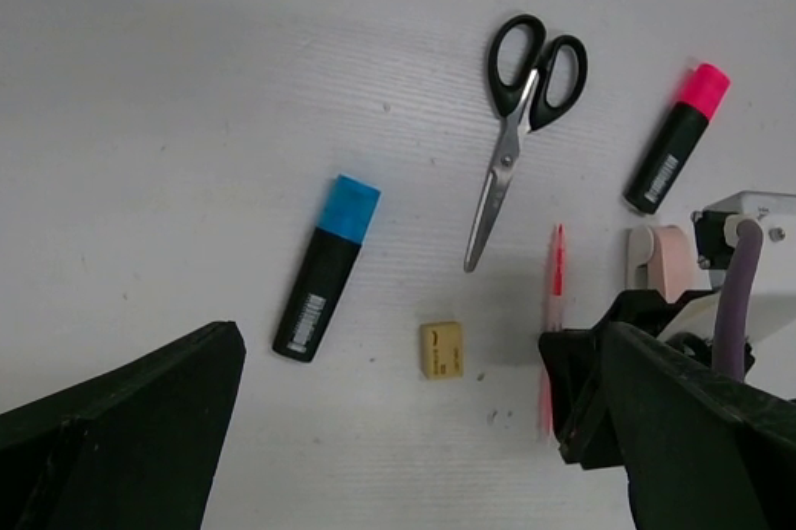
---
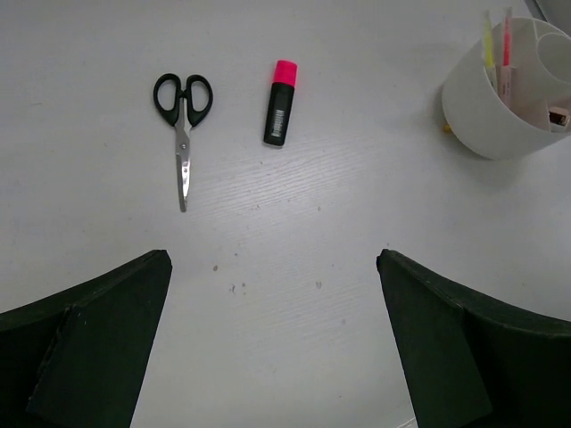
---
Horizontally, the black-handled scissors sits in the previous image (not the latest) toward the right.
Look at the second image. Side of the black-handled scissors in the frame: left.
